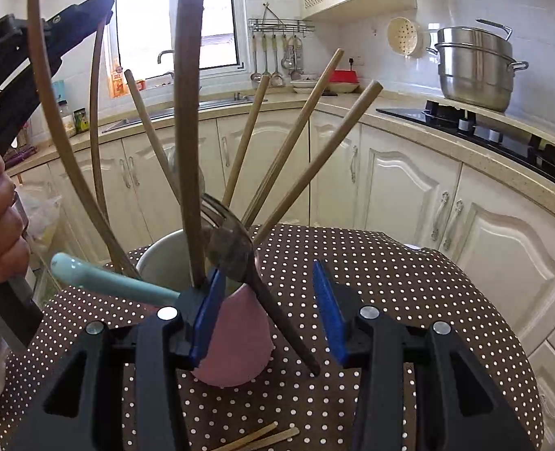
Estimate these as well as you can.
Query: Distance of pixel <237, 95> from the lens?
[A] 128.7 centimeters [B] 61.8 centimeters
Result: A
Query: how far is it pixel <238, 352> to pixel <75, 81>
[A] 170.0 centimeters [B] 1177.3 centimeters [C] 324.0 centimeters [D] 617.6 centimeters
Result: A
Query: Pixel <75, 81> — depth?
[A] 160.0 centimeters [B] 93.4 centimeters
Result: B
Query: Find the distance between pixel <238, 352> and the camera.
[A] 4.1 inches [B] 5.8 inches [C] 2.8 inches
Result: B
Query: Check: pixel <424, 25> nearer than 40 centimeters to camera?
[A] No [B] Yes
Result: A
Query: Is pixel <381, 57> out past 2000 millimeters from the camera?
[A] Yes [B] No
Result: B
